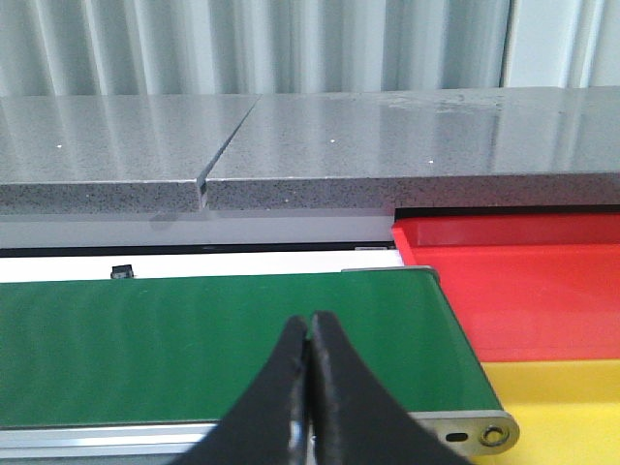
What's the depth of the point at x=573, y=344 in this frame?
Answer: Looks like 397 millimetres.
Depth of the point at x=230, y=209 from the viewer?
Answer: It's about 541 millimetres away.
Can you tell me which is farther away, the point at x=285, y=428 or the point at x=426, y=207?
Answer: It would be the point at x=426, y=207.
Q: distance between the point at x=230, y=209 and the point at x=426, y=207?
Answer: roughly 225 millimetres
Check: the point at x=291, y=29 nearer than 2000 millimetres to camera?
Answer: Yes
